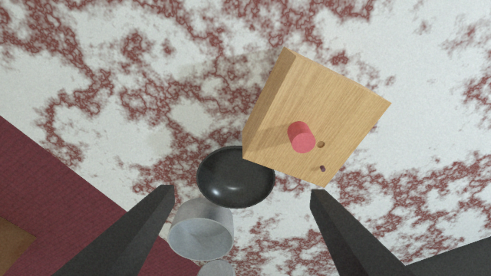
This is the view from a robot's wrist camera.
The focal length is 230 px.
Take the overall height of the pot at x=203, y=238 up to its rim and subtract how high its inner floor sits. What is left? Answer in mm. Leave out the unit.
50

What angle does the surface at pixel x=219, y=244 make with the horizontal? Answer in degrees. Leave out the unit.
86

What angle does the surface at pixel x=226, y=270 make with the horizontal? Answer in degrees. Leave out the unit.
89

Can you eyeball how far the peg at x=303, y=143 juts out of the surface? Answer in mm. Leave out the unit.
30

